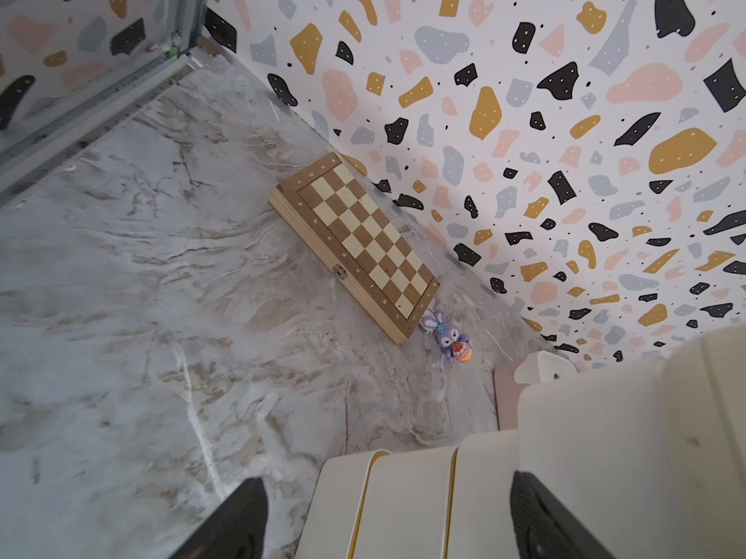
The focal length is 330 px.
the wooden chessboard len	0.235 m.
